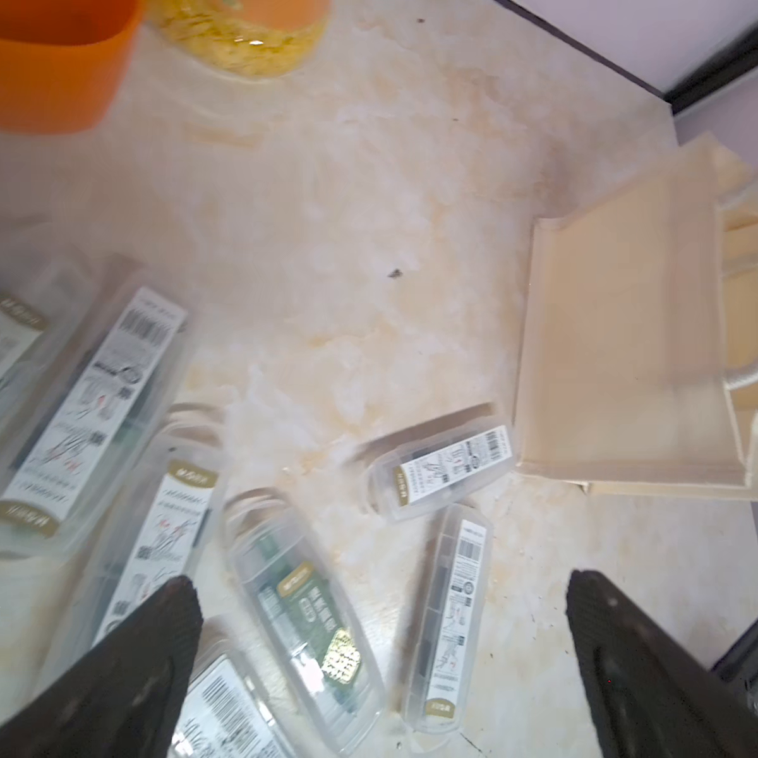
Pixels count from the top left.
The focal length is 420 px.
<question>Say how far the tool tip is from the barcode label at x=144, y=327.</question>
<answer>Around 6.9 in, I'd say.</answer>
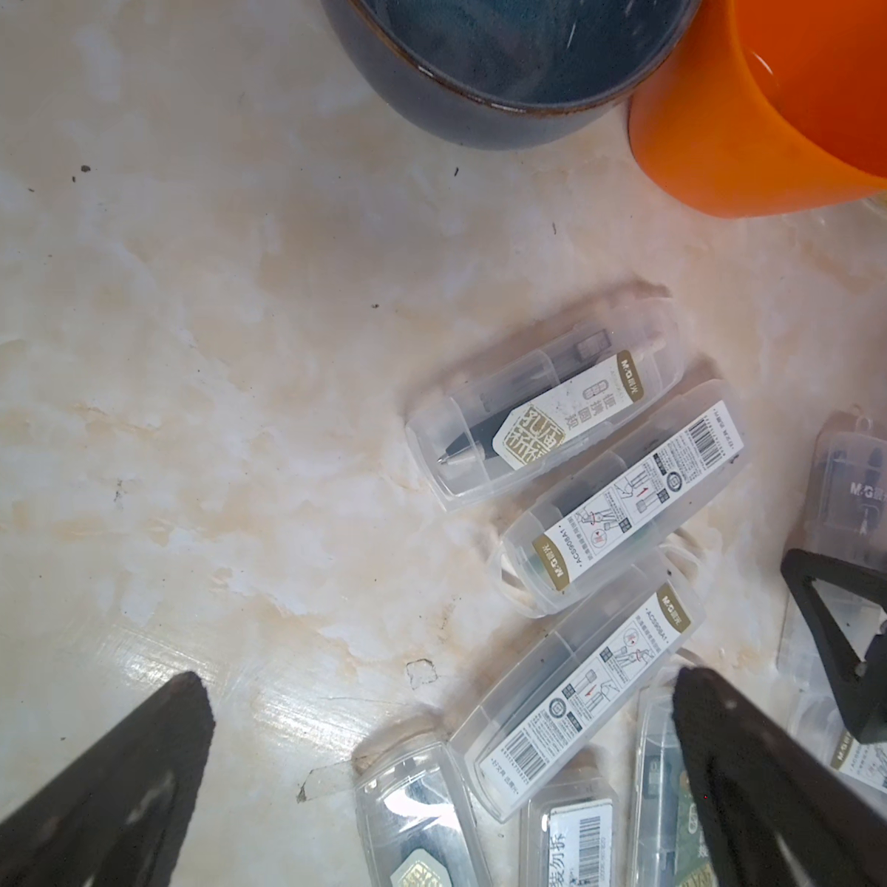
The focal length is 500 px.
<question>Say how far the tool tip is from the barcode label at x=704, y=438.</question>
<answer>Around 7.3 in, I'd say.</answer>
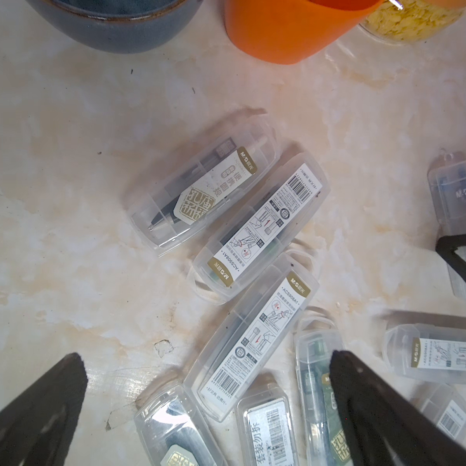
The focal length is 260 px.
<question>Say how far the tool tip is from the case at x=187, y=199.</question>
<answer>Around 4.7 in, I'd say.</answer>
